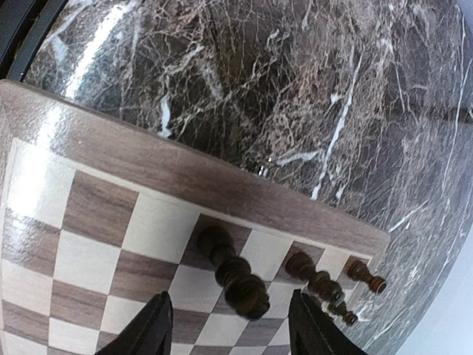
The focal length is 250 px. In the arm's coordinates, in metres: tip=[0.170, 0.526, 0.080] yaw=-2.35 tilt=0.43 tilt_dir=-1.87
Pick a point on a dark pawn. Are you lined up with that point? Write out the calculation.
Dark pawn: at (299, 266)
Where the gripper would land: (204, 261)
Offset right in the image ≈ 0.055 m
Offset up in the image ≈ -0.013 m
Image right, in the arm's axes = (cos(yaw), sin(yaw)) = (cos(-2.35), sin(-2.35)) = (-0.703, -0.711)
Image up, in the arm's axes = (-sin(yaw), cos(yaw)) = (0.711, -0.703)
Move = offset right · image right + offset up · image up = 0.055 · (-0.703, -0.711) + (-0.013) · (0.711, -0.703) = (-0.048, -0.030) m
Target = tip + move = (0.170, 0.526) + (-0.048, -0.030) = (0.122, 0.496) m
Length of the move = √((-0.048)² + (-0.030)²) = 0.057 m
Lined up (within 0.02 m)? 0.057 ≥ 0.02, so no
